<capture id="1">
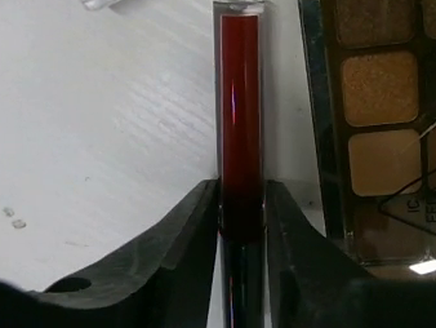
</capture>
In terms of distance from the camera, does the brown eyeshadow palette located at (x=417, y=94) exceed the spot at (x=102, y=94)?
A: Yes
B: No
B
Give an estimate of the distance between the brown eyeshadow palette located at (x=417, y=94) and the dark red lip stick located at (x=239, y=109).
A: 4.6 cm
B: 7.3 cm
A
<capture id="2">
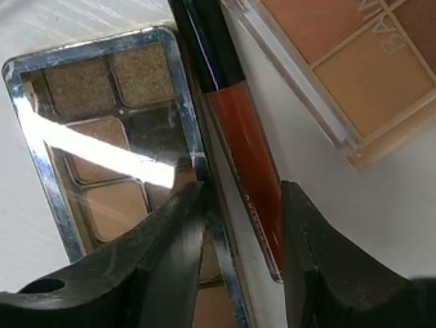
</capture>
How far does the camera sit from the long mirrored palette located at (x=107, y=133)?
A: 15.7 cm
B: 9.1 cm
A
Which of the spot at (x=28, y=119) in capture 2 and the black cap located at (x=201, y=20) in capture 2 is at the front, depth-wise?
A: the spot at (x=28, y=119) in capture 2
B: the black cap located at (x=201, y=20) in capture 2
B
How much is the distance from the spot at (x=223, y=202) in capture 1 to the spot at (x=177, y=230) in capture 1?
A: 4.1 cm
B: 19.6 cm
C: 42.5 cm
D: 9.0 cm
A
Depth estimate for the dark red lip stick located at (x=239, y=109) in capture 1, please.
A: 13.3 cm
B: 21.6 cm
A
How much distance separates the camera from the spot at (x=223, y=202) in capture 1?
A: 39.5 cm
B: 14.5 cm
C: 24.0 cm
B
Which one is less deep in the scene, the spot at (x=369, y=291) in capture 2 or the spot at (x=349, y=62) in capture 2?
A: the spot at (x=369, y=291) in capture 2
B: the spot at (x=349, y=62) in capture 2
A
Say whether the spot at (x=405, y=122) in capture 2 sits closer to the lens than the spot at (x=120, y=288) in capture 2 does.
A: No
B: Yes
A
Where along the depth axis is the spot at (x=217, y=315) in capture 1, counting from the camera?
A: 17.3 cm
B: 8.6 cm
A
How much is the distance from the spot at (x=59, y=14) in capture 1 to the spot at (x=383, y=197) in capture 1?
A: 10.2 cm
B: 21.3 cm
A
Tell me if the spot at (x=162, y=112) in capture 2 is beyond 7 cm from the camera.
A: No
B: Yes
B
